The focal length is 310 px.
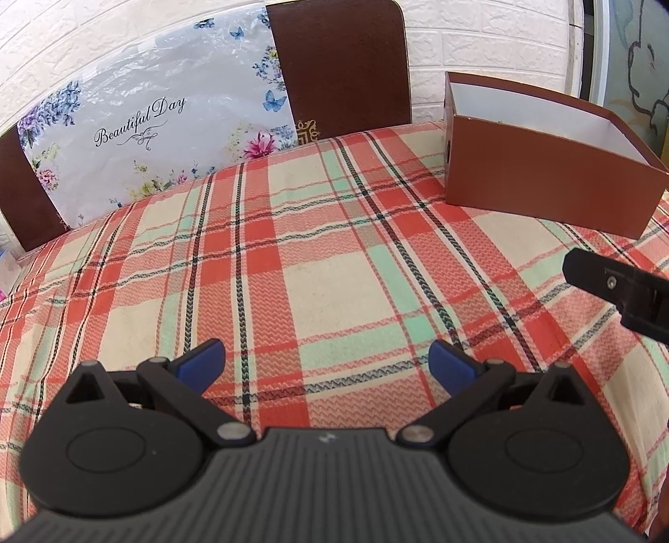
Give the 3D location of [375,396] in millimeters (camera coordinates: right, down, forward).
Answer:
(32, 80, 184)

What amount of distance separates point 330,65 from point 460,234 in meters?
0.32

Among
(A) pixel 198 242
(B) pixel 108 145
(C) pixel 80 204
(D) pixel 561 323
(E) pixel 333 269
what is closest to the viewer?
(D) pixel 561 323

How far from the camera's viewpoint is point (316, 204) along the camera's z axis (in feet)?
1.12

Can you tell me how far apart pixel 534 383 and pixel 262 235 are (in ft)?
0.92

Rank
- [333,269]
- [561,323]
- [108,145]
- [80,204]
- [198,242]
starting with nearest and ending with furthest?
[561,323], [333,269], [198,242], [108,145], [80,204]

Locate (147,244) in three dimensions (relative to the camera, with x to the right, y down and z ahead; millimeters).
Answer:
(-216, -29, 336)

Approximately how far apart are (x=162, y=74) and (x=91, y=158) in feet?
0.59

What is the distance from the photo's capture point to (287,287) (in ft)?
0.86

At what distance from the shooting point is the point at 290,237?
0.30 metres

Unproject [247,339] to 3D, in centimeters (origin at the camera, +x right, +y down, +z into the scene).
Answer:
(-5.8, 5.3, 22.7)

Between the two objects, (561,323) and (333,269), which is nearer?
(561,323)

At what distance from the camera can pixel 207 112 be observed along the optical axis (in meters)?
0.40

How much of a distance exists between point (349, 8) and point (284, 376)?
47.8 cm

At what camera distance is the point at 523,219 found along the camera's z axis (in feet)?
0.92

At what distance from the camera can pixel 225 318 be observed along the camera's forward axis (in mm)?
245

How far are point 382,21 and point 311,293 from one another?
1.380ft

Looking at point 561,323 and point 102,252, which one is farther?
point 102,252

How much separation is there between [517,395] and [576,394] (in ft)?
0.06

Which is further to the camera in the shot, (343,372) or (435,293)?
(435,293)

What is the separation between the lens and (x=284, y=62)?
37.9 cm

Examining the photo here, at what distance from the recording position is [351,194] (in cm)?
34.6

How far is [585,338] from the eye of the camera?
173 mm
